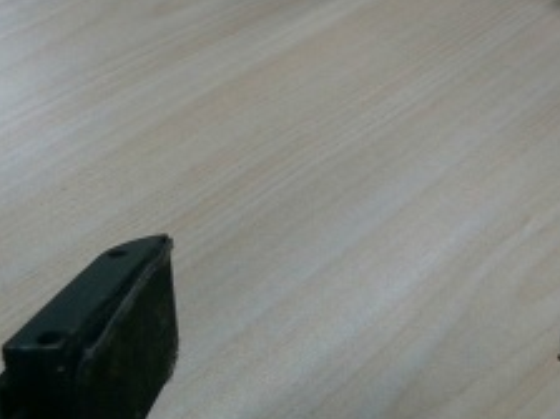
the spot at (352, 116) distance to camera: 18.8 cm
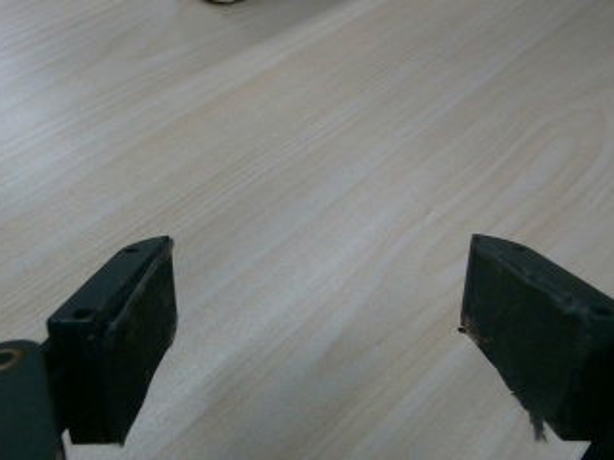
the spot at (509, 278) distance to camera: 8.2 cm
